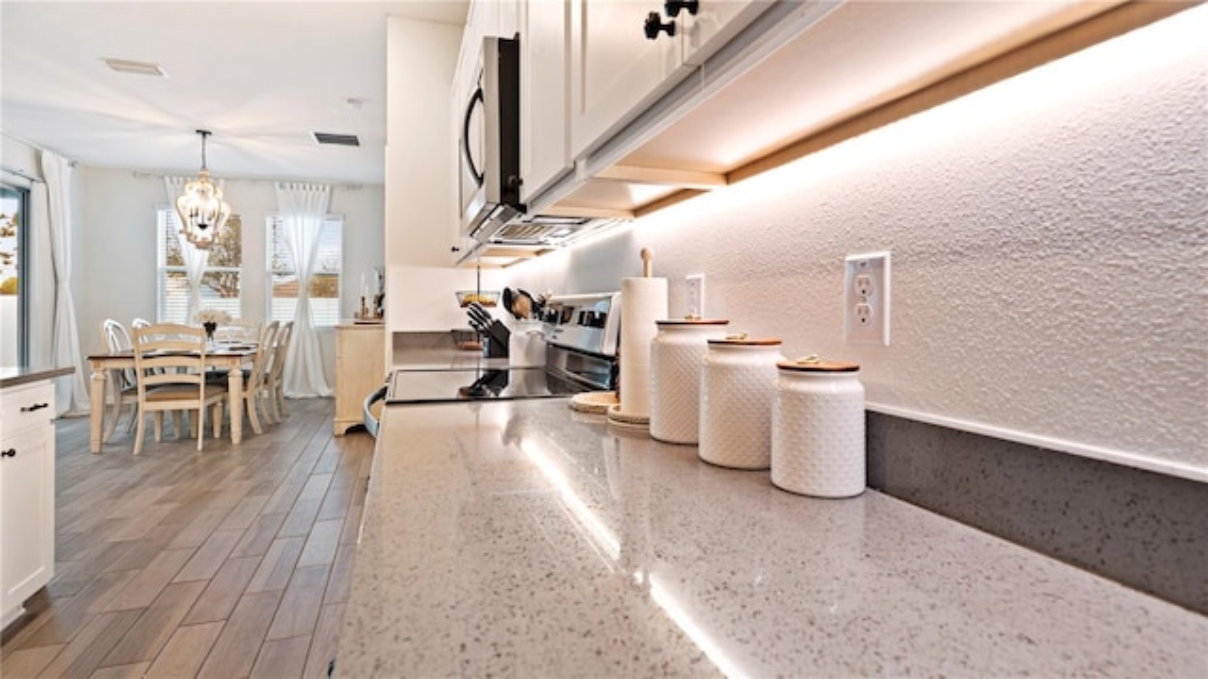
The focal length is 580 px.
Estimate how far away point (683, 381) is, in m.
0.901
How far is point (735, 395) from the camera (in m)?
0.775
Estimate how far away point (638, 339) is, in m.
1.062
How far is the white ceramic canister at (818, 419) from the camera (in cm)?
66.5
